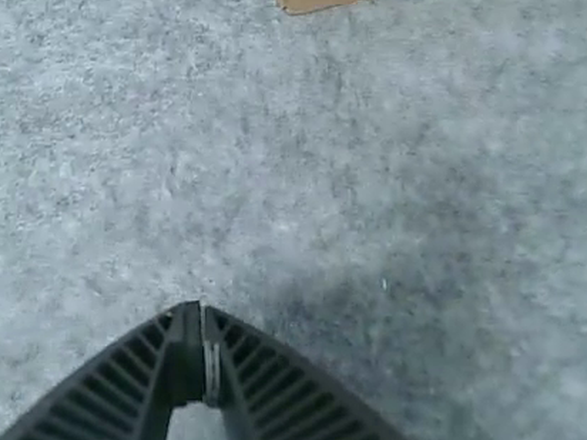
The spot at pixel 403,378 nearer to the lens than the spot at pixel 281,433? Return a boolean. false
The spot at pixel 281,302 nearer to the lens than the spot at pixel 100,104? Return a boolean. true
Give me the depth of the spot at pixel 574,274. The spot at pixel 574,274 sits 19.0 cm from the camera.
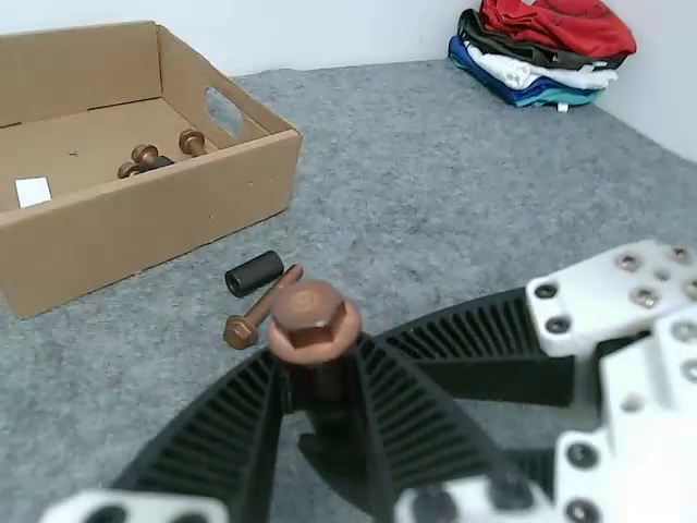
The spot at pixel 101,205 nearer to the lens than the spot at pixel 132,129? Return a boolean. true
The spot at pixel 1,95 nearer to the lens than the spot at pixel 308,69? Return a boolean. true
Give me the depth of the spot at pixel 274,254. The spot at pixel 274,254 sits 31.6 cm from the camera.
